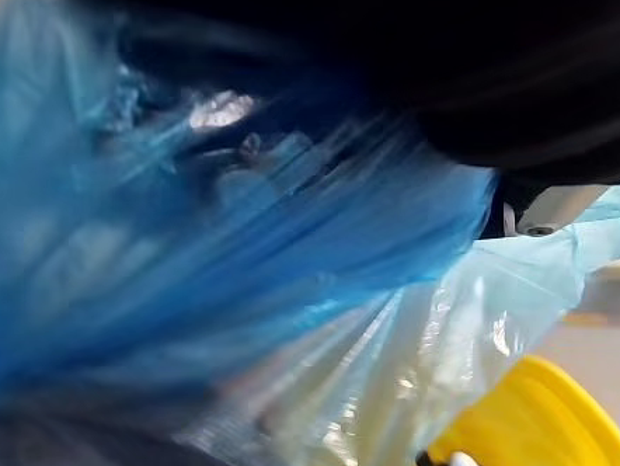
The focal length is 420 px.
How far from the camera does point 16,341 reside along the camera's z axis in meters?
0.089

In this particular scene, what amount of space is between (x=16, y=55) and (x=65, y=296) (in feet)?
0.233

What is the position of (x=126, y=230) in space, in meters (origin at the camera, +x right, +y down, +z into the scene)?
(-0.041, 0.000, 0.101)

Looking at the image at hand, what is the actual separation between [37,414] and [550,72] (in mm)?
102

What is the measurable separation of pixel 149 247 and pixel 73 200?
0.133ft

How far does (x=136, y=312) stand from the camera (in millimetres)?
84

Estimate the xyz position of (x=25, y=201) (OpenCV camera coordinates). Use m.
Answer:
(-0.078, -0.008, 0.127)

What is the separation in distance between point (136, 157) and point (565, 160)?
92 mm

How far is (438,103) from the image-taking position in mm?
67

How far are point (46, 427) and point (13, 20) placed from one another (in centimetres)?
10.5

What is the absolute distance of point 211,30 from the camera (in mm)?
68

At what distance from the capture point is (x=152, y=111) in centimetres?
9.8

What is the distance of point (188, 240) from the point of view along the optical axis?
84 mm

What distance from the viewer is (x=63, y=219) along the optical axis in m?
0.111

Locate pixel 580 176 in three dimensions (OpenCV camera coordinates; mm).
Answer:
(49, -10, 74)

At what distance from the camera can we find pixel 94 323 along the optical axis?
0.084m

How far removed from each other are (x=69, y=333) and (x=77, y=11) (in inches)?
2.23

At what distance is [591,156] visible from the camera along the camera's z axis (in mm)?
68
